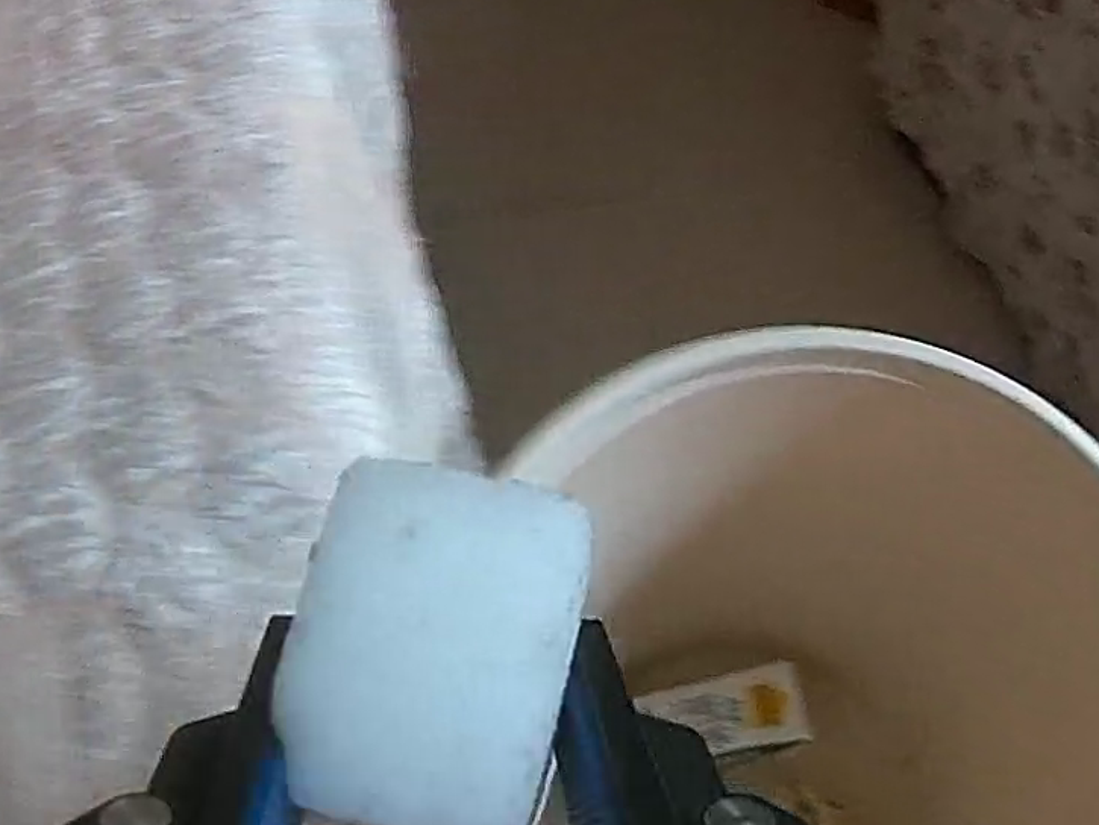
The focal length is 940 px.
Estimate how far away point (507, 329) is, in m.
0.82
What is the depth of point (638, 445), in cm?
31.9
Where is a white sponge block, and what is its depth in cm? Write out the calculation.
Location: (420, 680)
Opposite edges: (291, 626), (563, 685)
Apparent span = sqrt((563 - 291)^2 + (685 - 626)^2) = 278 px
Actual span: about 2.7 cm
Distance = focal length * actual span / apparent span = 940 * 2.7 / 278 = 9.1 cm
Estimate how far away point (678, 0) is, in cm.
109.4
